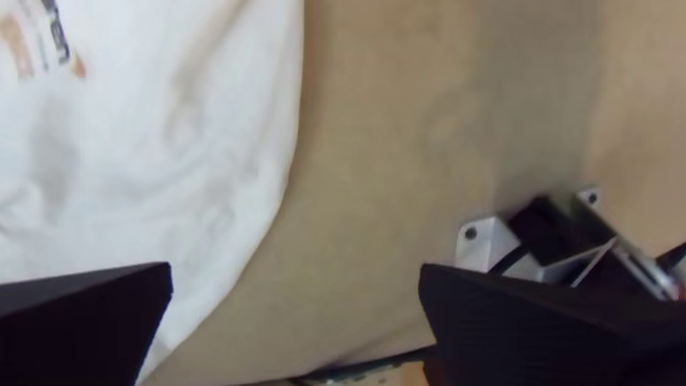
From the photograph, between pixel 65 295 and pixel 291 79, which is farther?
pixel 291 79

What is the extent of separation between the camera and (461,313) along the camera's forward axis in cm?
9.1

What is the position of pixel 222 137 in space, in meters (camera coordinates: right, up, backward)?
(-0.057, 0.026, -0.195)

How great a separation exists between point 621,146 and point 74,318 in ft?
1.024

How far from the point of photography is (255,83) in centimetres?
18.1

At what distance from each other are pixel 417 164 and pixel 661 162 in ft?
0.724

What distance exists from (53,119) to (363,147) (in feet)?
0.513

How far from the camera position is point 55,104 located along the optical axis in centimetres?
16.9

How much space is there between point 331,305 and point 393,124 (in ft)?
0.396

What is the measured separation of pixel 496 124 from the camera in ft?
0.733

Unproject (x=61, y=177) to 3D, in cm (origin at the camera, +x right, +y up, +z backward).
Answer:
(-14.4, 0.6, -18.8)

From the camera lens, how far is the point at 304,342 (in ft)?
0.911

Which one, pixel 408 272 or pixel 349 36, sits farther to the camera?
pixel 408 272

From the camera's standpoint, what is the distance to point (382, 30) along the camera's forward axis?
18.7 cm

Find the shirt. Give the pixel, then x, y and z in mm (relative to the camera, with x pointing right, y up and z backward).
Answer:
[134, 129], at (-98, 29, -185)

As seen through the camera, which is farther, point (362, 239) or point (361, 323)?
point (361, 323)

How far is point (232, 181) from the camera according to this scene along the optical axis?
209 mm

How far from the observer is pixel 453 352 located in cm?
9.4
